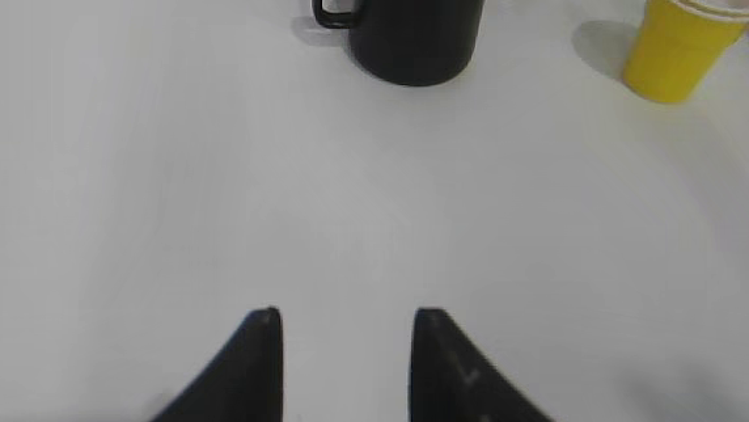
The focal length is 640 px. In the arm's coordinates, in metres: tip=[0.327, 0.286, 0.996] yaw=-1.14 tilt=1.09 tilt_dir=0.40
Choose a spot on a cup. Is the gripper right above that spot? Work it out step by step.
Cup: pixel (413, 21)
Spot straight below the gripper: below the picture
Gap right in the picture: about 0.053 m
Gap up in the picture: about 0.293 m
Picture right, in the arm's axes = (cos(yaw), sin(yaw)) = (cos(-1.14), sin(-1.14)) = (0.418, -0.909)
Picture up, in the arm's axes = (-sin(yaw), cos(yaw)) = (0.909, 0.418)
Move = gap right * picture right + gap up * picture up = 0.053 * (0.418, -0.909) + 0.293 * (0.909, 0.418) = (0.288, 0.074) m
New position = tip + move = (0.327, 0.286) + (0.288, 0.074) = (0.615, 0.360) m
Length of the move = sqrt(0.288^2 + 0.074^2) = 0.297 m
Lined up (within 0.02 m)? 0.297 >= 0.02, so no
